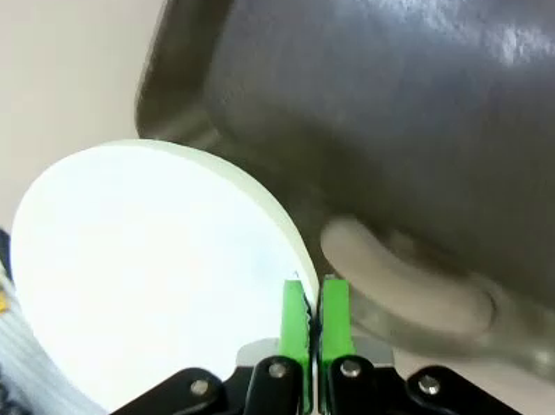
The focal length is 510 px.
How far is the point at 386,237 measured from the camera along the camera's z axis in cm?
22.0

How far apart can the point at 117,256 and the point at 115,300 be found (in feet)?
0.06

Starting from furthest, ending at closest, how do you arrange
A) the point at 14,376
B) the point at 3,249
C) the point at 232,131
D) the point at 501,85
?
the point at 14,376, the point at 3,249, the point at 232,131, the point at 501,85

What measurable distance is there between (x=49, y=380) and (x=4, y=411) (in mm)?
101

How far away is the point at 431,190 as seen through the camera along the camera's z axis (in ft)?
0.67

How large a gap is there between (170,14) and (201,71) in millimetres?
34

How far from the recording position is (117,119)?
25.7cm

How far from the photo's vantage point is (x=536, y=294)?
0.20 m

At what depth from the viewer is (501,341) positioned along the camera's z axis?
0.647 feet

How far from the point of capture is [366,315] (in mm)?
202

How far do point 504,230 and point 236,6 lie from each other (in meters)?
0.15

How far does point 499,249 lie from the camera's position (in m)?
0.20

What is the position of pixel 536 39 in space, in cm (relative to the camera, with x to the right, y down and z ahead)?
(9.7, -6.2, 16.4)

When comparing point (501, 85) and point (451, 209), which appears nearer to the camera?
point (501, 85)

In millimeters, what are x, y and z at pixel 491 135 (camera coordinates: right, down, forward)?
(84, -27, 185)

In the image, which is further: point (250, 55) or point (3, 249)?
point (3, 249)

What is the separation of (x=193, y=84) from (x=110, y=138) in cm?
6.9

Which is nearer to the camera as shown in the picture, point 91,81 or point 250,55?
point 250,55

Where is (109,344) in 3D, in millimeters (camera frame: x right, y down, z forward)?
(-65, 54, 185)

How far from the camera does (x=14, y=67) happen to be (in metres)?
0.28

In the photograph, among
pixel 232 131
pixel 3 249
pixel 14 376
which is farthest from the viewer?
pixel 14 376

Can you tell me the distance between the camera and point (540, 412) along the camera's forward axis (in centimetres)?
22.8

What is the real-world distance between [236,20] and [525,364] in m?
0.20
